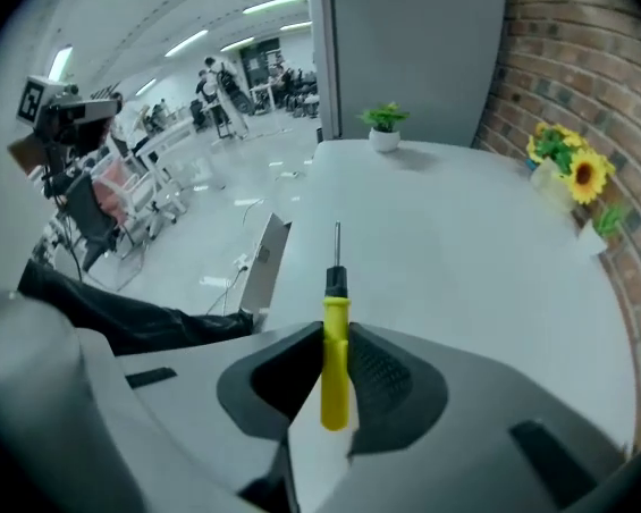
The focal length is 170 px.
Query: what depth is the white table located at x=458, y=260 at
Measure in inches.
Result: It's roughly 6.2 inches from the lens.
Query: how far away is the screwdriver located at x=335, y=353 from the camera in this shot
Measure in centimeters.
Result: Roughly 10.3 centimeters from the viewpoint.
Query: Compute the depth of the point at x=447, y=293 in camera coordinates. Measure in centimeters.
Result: Roughly 14.4 centimeters.
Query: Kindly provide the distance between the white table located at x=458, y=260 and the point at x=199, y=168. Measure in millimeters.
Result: About 3204 millimeters apart.
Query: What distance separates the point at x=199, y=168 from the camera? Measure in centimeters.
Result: Estimated at 219.5 centimeters.
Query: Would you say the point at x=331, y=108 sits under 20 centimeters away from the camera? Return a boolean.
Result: False
